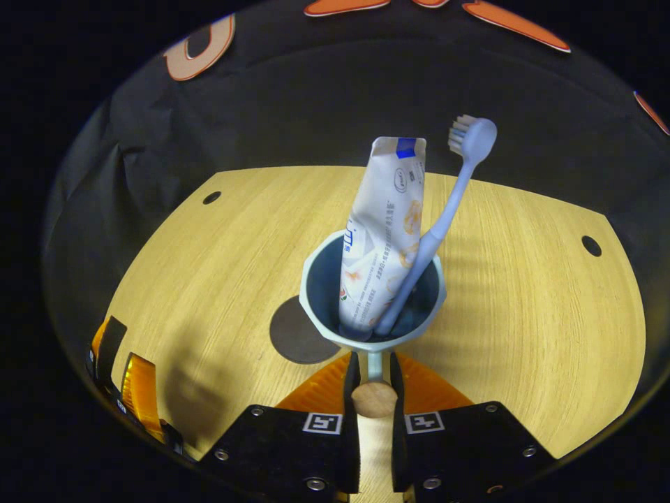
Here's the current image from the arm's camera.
- deeper object, the dark round coaster at column 295, row 340 vs the light blue toothbrush at column 445, row 220: The dark round coaster
- point-to-point distance the white toothpaste tube at column 384, row 231–the dark round coaster at column 295, row 340: 0.186 metres
- lens-to-point column 394, row 144 distance: 0.082 metres
- relative depth the wooden desktop at column 535, row 300 wrt the white toothpaste tube at column 384, row 231: 0.084 metres
- distance camera to the pale blue cup at column 375, row 346: 0.106 metres
- point column 520, row 376 or point column 271, row 237 in front: Point column 520, row 376
- point column 374, row 103 distance from viewpoint: 0.278 metres
- more distant of point column 435, row 200 / point column 230, row 395: Point column 435, row 200
